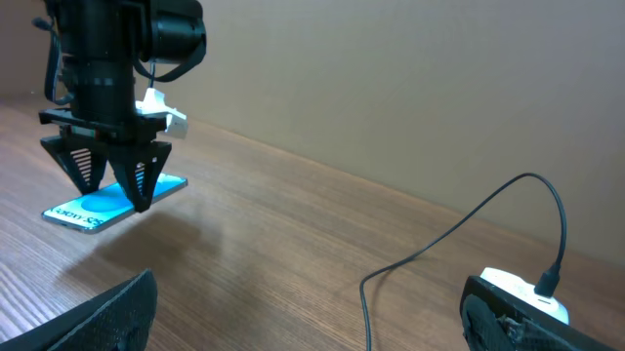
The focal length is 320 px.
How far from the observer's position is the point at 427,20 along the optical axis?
518 mm

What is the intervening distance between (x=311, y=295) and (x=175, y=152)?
419 millimetres

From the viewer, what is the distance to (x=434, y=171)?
0.587m

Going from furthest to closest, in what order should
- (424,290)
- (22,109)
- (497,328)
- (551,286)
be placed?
(22,109), (424,290), (551,286), (497,328)

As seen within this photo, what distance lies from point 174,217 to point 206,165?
0.180m

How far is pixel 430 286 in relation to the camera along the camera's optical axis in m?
0.386

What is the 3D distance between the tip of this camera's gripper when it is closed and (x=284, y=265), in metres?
0.295

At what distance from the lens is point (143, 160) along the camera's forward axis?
307mm

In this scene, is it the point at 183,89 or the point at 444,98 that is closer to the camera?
the point at 444,98

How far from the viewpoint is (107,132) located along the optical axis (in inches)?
11.34

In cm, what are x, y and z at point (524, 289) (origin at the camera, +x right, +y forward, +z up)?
(21.9, 31.9, -11.7)

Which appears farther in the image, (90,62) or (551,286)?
(551,286)

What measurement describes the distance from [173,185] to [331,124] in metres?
0.338

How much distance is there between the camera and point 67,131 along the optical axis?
0.298 metres

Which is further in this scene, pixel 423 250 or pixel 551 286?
pixel 423 250

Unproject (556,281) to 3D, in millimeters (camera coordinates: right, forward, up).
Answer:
(241, 307, -105)

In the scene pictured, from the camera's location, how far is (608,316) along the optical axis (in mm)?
388

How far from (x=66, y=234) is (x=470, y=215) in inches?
23.89

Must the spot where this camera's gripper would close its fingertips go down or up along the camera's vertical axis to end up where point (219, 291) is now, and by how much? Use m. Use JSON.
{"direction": "down", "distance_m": 0.086}

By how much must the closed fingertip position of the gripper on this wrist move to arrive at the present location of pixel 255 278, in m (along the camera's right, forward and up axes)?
(-0.060, 0.258, -0.081)

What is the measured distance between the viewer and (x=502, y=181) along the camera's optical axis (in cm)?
54.0

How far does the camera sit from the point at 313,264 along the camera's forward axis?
388 millimetres

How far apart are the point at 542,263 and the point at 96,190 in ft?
2.014

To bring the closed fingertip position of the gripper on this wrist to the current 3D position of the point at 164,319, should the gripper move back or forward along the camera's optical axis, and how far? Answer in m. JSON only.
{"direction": "forward", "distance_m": 0.193}

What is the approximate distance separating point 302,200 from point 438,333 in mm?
279

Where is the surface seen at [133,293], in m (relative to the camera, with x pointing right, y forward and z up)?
(-0.046, 0.083, -0.031)

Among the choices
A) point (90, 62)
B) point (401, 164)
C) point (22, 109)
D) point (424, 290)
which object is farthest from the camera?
point (22, 109)
